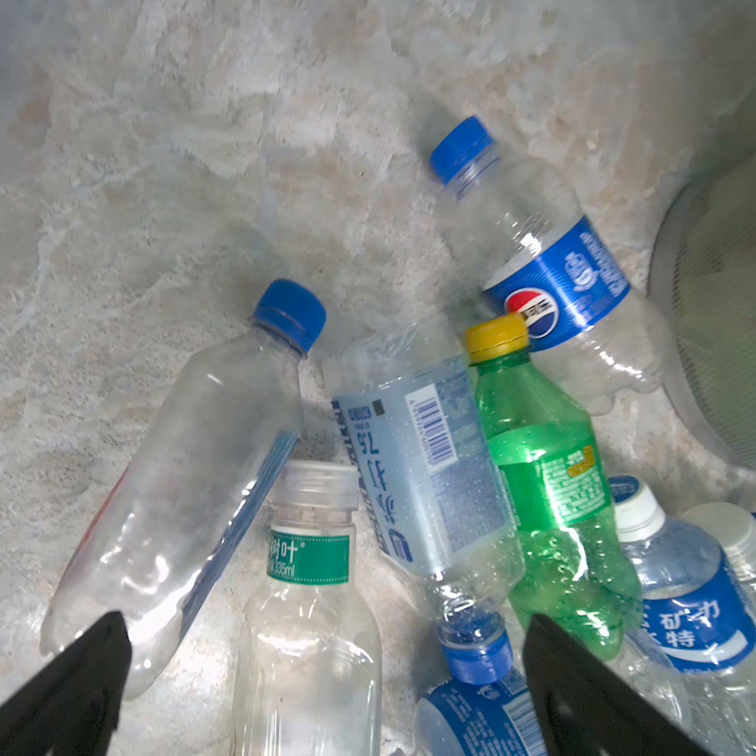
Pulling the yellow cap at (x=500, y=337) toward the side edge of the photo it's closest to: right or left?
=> right
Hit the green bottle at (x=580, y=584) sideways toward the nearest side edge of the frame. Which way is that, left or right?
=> right
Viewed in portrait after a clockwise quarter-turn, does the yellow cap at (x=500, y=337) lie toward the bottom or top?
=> bottom
